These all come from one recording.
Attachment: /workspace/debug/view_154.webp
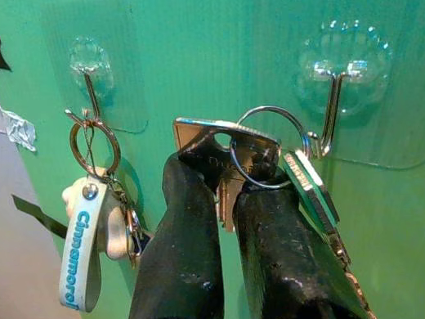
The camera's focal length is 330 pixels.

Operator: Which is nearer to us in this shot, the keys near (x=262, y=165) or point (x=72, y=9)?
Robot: The keys near (x=262, y=165), it seems.
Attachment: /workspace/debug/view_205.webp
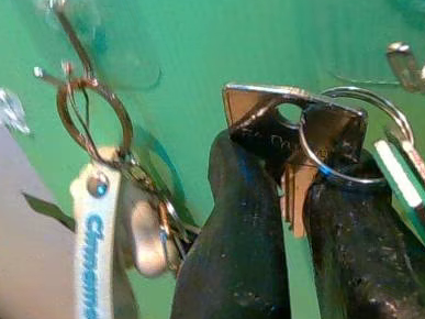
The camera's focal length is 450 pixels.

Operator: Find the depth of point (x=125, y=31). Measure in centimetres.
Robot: I'd say 12.7 cm.
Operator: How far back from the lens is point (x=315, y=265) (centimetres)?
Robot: It's 8.2 cm away.
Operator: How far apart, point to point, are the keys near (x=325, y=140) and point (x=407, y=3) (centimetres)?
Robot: They're about 3.1 cm apart.
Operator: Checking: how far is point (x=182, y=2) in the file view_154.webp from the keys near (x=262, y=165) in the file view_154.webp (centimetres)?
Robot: About 6.5 cm.
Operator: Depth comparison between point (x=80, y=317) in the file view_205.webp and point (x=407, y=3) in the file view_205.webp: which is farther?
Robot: Point (x=80, y=317) in the file view_205.webp is more distant.
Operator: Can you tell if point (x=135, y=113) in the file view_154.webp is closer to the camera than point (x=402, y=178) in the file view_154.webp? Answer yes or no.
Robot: No.
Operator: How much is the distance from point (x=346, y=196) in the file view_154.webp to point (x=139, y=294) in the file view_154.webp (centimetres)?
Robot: approx 8.8 cm
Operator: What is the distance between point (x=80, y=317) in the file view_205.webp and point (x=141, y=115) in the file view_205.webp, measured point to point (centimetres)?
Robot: Straight line: 7.0 cm.
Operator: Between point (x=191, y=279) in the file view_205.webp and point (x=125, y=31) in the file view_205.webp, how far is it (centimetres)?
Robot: Close to 8.5 cm.
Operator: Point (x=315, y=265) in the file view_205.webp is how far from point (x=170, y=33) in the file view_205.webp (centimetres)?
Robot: Around 7.1 cm.
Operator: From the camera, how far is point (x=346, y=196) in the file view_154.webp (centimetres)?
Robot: It's roughly 12.2 cm from the lens.
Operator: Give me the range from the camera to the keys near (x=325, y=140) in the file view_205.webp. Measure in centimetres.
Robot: Depth: 9.1 cm.
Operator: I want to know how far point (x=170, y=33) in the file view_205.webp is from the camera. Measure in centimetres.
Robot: Maybe 11.8 cm.
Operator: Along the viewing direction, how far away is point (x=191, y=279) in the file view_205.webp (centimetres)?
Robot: About 6.6 cm.
